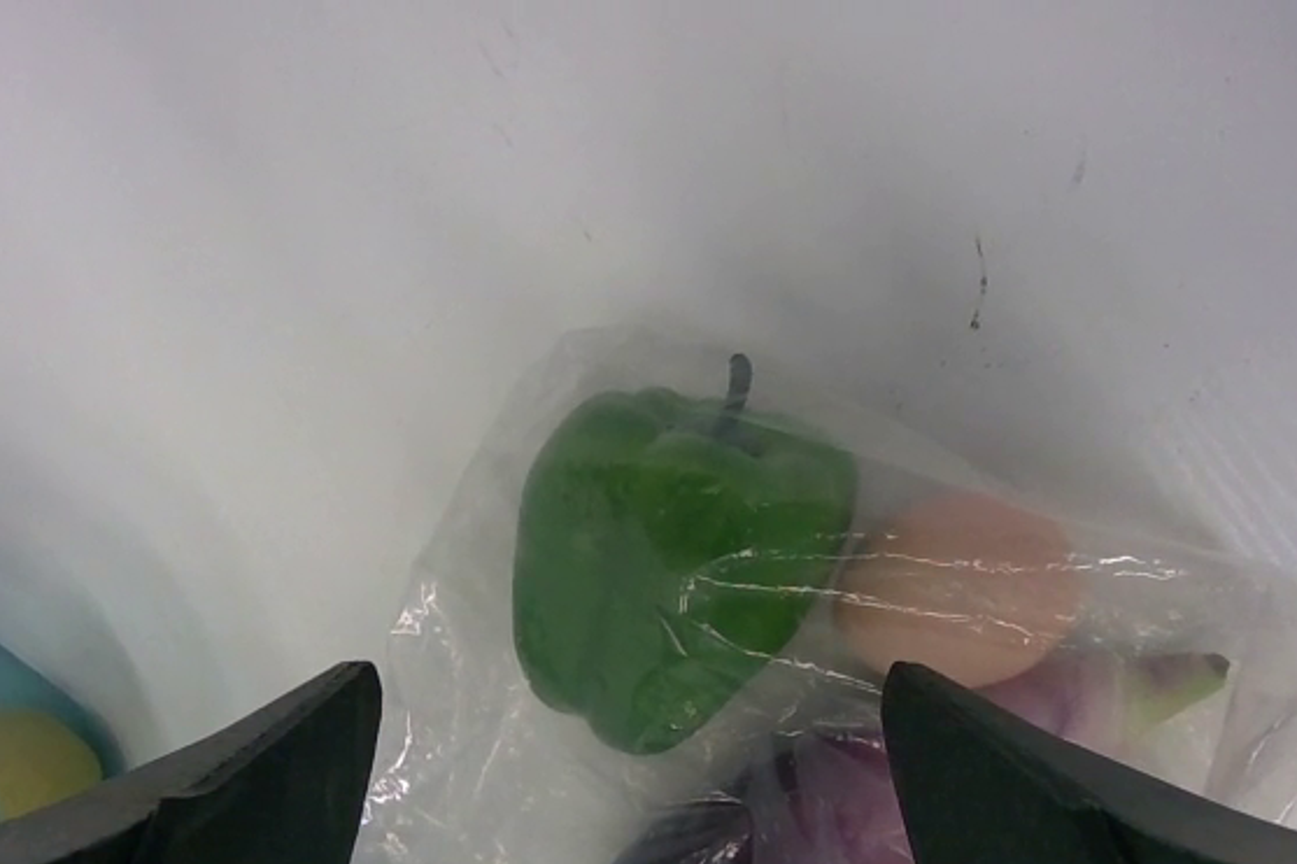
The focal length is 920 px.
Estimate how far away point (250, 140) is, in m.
0.319
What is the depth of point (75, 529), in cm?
35.4
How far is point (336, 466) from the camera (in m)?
0.310
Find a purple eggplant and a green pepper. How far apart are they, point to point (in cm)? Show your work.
Purple eggplant: pixel (776, 855), depth ≈ 22.7 cm
Green pepper: pixel (683, 522), depth ≈ 19.6 cm
Difference across the image ≈ 8.5 cm
Depth difference = 22.7 - 19.6 = 3.1 cm
Total distance = √(difference across the image² + depth difference²) = √(8.5² + 3.1²) = 9.0 cm
